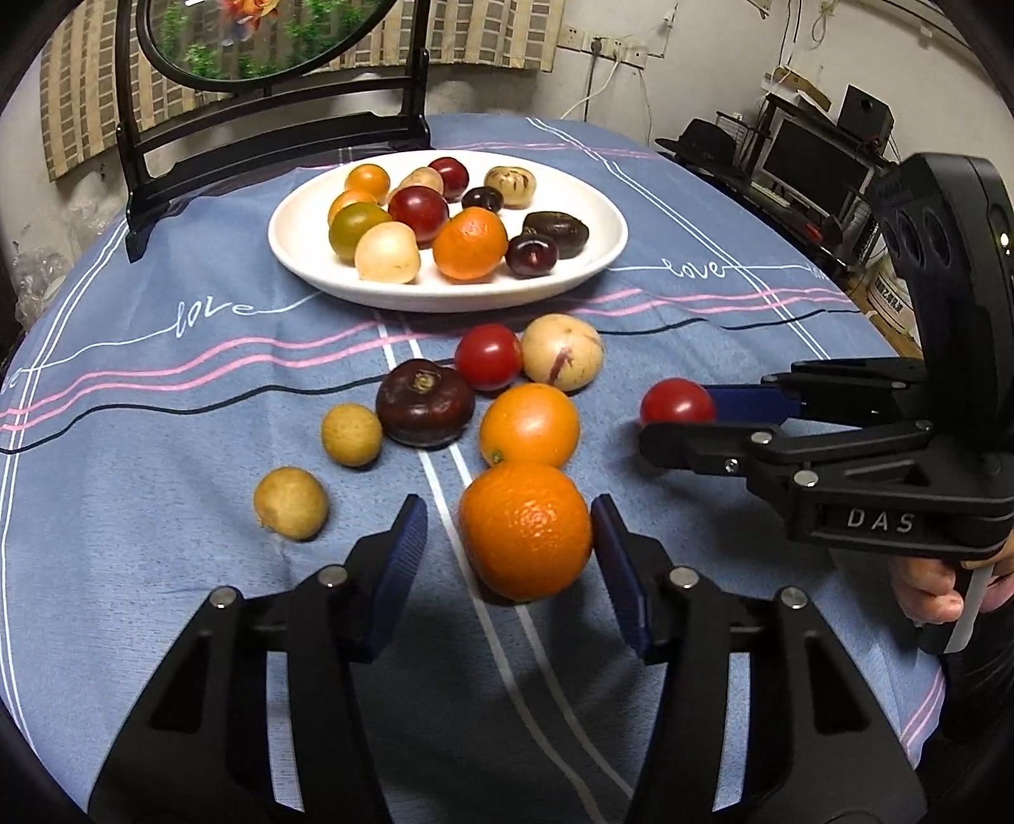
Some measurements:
**Suppose the image were accidentally flipped top-to-bottom. On which side of centre would the tomato at <675, 401> then be, right or left?**
Right

**To slide the tomato at <675, 401> to the horizontal centre of the photo, which way should it move, left or right?**
Left

